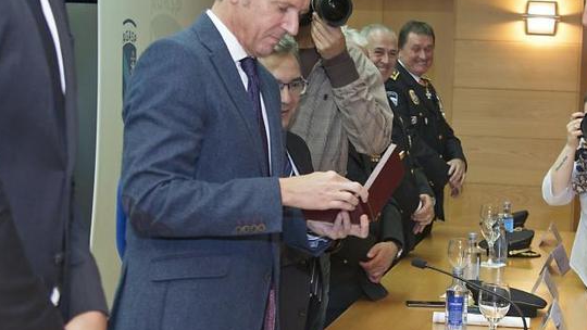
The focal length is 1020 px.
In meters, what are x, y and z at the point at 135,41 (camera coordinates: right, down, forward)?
(-0.76, -0.60, 4.97)

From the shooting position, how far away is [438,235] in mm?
4909

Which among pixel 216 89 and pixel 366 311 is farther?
pixel 366 311

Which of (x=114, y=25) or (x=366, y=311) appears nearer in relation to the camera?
(x=366, y=311)

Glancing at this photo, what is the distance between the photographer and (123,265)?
6.91 ft

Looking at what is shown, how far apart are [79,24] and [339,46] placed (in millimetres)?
2964

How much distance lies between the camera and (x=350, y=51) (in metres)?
3.48

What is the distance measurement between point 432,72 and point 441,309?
5018mm

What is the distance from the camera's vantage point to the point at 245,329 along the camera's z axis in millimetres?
2081

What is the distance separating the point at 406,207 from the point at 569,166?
64 cm

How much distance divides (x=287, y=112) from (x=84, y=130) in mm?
2863

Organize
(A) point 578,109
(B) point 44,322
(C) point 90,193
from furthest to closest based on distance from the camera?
(A) point 578,109
(C) point 90,193
(B) point 44,322

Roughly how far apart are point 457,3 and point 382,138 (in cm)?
450

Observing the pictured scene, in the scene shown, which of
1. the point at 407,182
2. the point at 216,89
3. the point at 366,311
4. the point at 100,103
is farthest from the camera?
the point at 100,103

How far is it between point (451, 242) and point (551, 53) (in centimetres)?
465

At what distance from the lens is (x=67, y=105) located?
1.35 metres

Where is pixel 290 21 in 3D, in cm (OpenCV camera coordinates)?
(-1, -32, 225)

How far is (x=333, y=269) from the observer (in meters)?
3.22

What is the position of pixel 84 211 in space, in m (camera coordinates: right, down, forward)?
(-1.13, 0.25, 5.64)

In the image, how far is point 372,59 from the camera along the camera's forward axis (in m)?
4.75

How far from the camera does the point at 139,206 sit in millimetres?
1962

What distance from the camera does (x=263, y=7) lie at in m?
2.19

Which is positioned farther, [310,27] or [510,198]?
[510,198]
